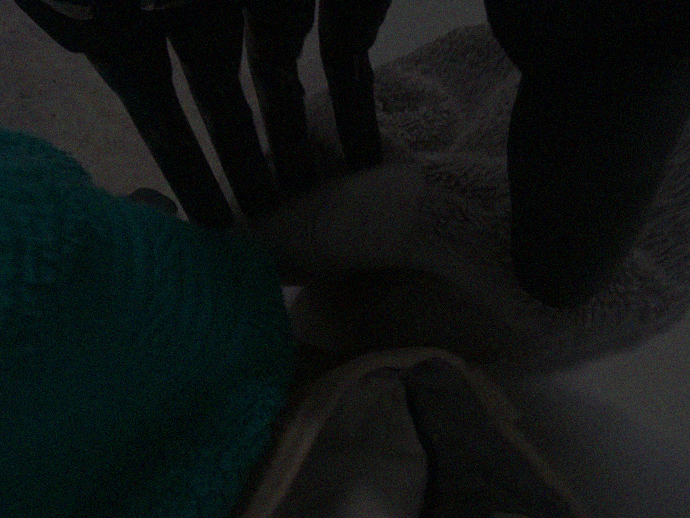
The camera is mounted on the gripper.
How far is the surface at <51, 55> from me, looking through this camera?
467 mm, roughly.
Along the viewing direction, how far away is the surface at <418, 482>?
I'd say 121 mm.
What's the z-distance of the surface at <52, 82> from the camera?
Maybe 470 mm.
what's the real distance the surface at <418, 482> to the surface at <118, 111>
Roughly 549 mm.
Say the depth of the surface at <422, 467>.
Depth: 122 mm.
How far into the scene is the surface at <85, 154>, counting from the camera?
The depth is 496 mm.
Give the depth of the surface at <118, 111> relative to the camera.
Somewhere near 510 mm.
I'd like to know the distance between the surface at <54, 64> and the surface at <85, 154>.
roughly 100 mm
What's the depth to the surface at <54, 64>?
It's about 469 mm away.
